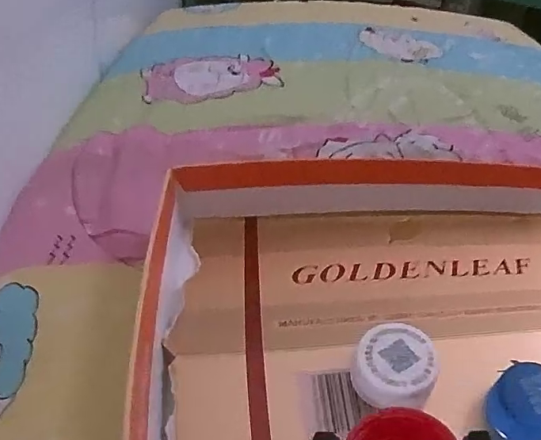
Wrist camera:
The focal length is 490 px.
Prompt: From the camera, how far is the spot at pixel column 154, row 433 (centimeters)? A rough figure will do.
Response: Approximately 14 cm

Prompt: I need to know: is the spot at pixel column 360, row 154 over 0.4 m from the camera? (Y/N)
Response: N

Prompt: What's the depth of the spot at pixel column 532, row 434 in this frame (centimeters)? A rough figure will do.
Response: Approximately 13 cm

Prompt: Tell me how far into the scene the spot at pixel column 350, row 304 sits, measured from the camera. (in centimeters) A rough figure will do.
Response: Approximately 19 cm

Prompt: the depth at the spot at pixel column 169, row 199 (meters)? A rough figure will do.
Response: Approximately 0.21 m

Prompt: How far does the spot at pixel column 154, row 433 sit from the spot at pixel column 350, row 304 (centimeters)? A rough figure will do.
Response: Approximately 9 cm

